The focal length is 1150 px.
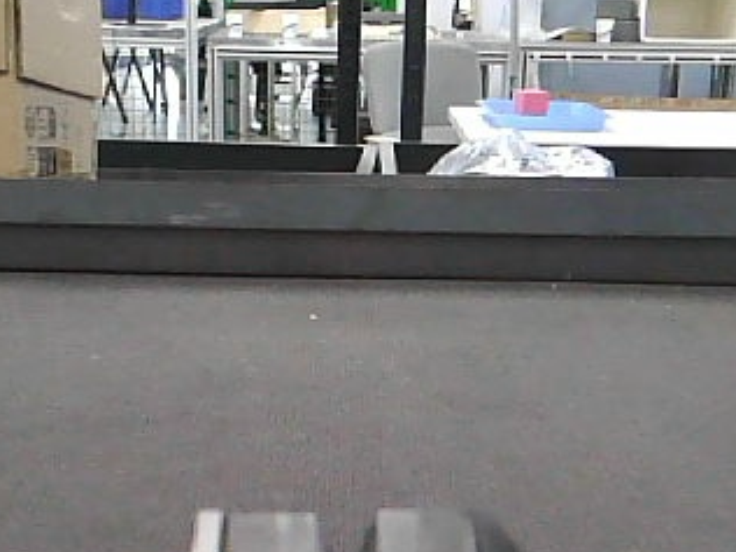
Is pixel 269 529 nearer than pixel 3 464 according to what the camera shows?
Yes

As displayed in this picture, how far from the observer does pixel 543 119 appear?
219.8 cm

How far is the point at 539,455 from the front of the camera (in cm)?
60.0

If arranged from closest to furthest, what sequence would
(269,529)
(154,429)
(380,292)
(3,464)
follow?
(269,529)
(3,464)
(154,429)
(380,292)

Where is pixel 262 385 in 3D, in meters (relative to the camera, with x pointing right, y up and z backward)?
(-0.064, -0.066, -0.689)

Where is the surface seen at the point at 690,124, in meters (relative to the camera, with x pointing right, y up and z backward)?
(0.626, 0.295, -2.267)

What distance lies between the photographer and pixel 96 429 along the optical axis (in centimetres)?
62.0

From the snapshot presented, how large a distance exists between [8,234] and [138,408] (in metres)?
0.34

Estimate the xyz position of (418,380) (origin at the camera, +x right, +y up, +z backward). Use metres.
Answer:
(0.030, -0.064, -0.702)

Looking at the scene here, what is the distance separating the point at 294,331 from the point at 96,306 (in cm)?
16.0

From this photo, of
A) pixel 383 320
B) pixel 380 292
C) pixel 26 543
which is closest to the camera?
pixel 26 543

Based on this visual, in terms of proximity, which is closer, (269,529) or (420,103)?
(269,529)

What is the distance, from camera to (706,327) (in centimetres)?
82.3

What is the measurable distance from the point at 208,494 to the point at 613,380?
11.06 inches

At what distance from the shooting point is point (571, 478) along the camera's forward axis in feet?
1.88

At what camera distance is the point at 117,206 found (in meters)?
0.92

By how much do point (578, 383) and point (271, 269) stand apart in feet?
1.05

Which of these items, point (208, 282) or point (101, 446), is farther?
point (208, 282)

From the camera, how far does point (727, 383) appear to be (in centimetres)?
71.3

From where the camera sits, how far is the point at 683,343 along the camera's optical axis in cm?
78.2

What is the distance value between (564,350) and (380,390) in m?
0.15

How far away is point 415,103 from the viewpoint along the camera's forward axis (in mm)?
1908

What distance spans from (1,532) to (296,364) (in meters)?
0.26
